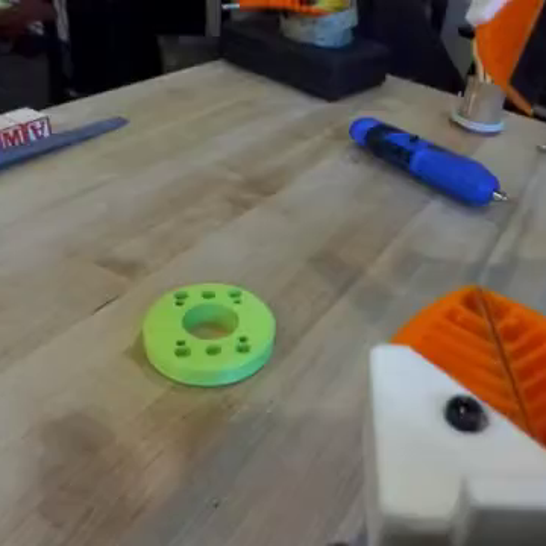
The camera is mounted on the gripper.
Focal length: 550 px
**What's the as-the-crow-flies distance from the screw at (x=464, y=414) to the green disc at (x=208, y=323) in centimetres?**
30.7 cm

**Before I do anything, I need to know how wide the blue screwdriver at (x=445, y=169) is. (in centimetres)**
4.2 cm

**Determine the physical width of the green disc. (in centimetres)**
8.5 cm

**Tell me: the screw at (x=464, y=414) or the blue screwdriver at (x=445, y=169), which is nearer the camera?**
The screw

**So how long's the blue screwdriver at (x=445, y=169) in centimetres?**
20.8 cm

